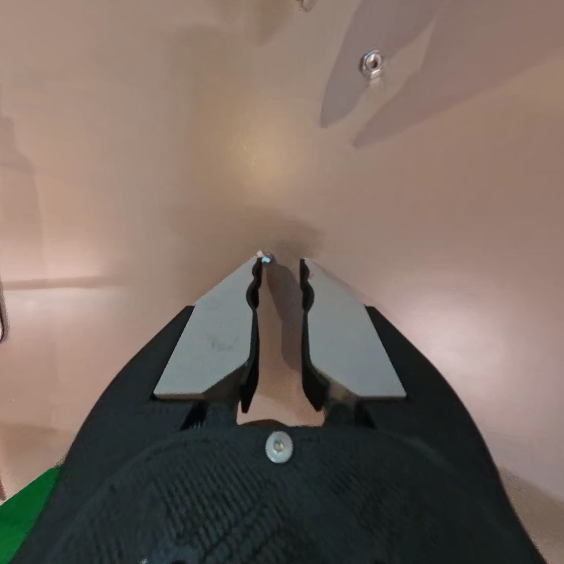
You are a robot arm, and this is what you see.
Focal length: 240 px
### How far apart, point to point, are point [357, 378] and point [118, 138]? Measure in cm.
Roughly 21.3 cm.

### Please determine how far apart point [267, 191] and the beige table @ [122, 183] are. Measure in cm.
Roughly 11.0 cm.

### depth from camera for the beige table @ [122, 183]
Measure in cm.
Roughly 17.4 cm.

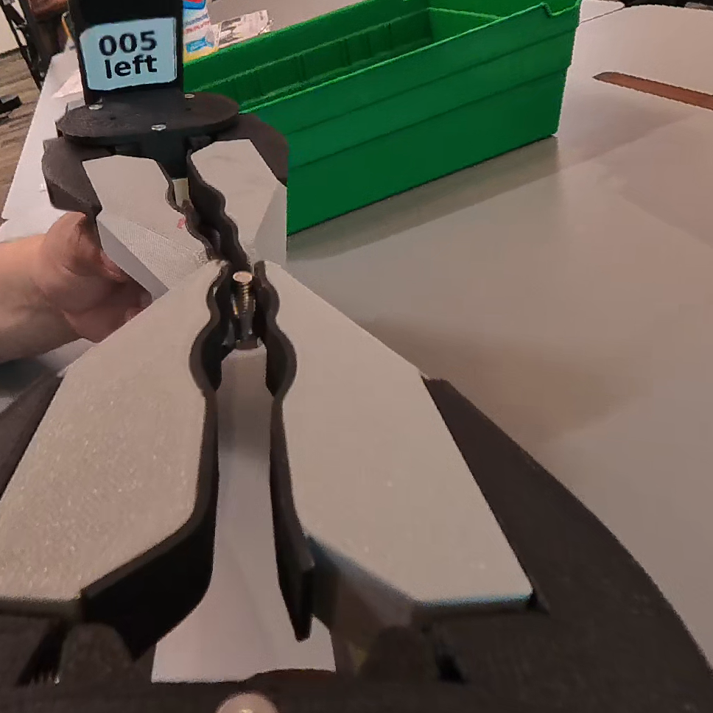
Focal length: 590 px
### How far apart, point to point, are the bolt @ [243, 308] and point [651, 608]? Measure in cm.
Roughly 9.2 cm.

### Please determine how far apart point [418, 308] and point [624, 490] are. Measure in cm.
Roughly 14.5 cm.

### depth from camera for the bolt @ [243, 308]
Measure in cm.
Roughly 13.4 cm.

